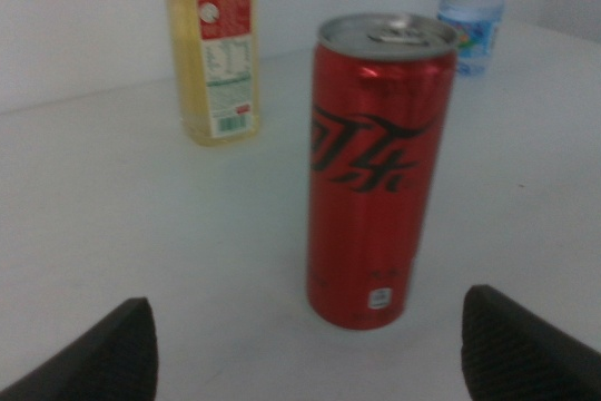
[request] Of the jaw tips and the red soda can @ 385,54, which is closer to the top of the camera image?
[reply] The red soda can @ 385,54.
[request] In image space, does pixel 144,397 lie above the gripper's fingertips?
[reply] No.
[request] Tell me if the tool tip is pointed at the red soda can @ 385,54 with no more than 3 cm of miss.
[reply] No.
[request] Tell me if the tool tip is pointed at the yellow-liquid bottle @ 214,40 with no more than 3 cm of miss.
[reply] No.
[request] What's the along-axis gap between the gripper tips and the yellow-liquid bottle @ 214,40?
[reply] 29.8 cm.
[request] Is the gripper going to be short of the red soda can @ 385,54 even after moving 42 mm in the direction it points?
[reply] Yes.
